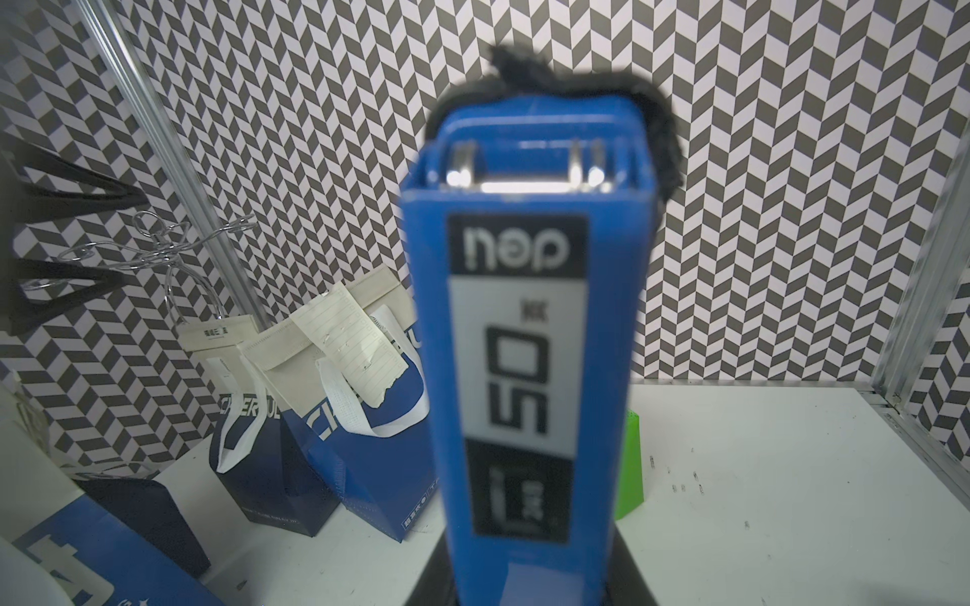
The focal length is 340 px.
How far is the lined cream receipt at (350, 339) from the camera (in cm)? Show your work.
Physical size ≈ 13.4 cm
Edge pixels: (314, 298), (391, 385)
Size in the image = √((391 − 314)² + (385 − 298)²) = 116 px
Depth = focal length × physical size / size in the image = 340 × 13.4 / 116 = 39.3 cm
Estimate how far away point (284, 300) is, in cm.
74.4
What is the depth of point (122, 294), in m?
0.577
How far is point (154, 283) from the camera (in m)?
0.615
